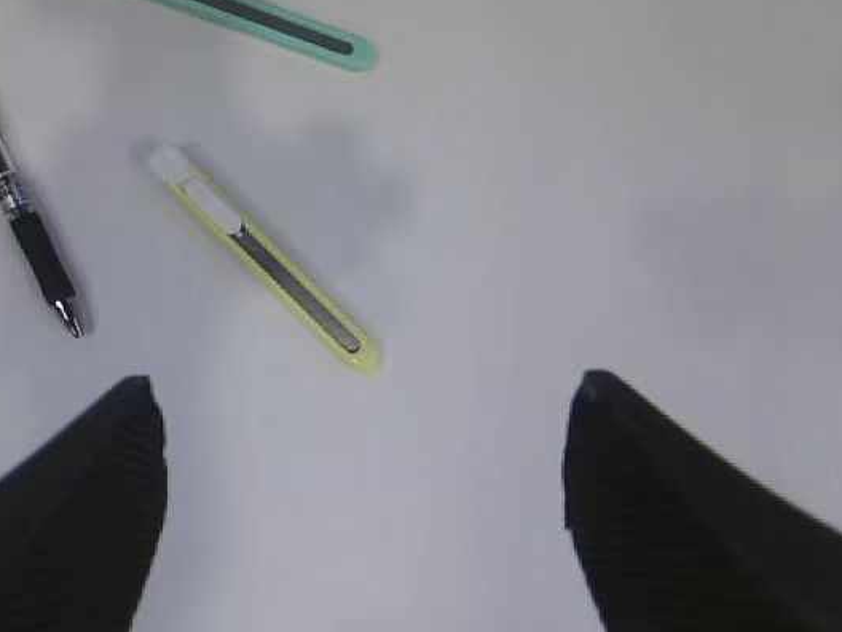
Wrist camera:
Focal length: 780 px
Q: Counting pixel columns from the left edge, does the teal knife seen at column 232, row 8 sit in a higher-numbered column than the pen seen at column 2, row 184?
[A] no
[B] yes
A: [B]
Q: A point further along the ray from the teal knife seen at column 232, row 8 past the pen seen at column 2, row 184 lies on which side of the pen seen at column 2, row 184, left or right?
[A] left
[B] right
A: [A]
